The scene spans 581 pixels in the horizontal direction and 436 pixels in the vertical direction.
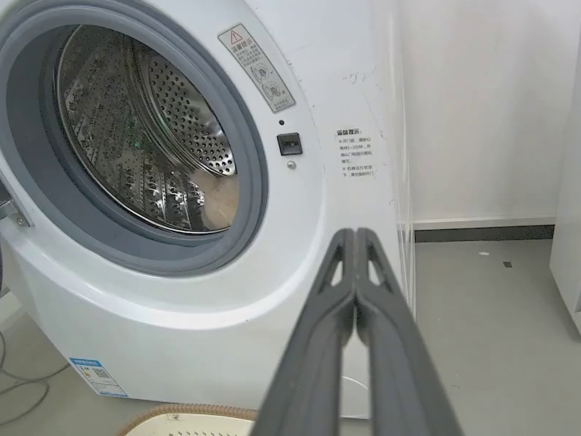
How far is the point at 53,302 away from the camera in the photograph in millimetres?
599

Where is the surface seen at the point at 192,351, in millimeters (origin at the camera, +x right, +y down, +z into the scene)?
(-146, 202, 568)

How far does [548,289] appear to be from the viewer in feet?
2.263

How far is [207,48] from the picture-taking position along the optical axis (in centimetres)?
33.8

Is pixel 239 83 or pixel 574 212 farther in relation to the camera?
pixel 574 212

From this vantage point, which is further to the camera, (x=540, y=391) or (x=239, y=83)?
(x=540, y=391)

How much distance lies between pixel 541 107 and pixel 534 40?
138mm

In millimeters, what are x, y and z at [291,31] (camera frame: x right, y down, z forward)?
(1, -150, 289)

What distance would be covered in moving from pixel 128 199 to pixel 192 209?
0.101 m

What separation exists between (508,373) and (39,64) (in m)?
0.820

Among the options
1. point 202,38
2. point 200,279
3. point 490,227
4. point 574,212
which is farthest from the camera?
point 490,227

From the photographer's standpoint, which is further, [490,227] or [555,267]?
[490,227]

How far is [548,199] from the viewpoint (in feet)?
2.517

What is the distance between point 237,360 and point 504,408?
43.3 cm

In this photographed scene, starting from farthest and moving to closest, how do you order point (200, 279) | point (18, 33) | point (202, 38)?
point (200, 279), point (18, 33), point (202, 38)

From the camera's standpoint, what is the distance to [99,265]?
55.3 cm

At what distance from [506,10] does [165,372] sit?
0.906m

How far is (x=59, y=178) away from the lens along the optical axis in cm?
53.3

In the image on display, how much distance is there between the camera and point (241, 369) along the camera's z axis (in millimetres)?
561

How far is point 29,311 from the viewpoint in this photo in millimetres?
635

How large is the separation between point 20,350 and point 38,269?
0.601 meters

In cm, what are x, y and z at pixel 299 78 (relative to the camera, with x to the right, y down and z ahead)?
(0.8, -11.8, 30.6)

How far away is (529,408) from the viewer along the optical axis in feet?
1.681
